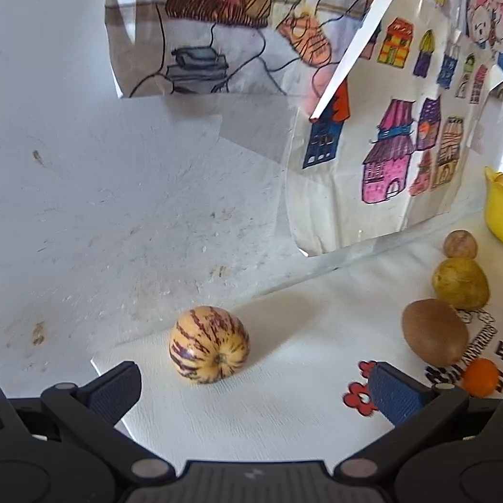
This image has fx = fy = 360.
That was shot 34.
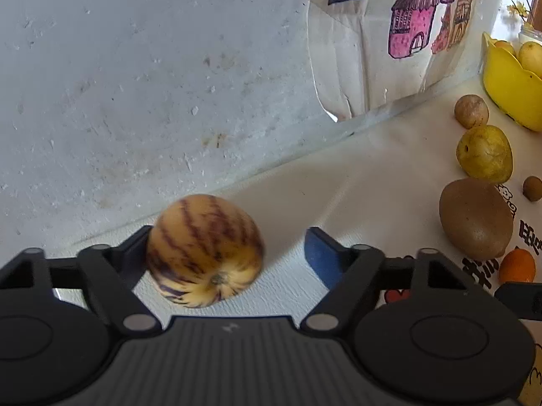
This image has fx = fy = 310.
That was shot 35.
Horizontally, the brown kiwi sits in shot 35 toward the right.
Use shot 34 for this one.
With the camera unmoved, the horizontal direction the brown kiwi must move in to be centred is left.
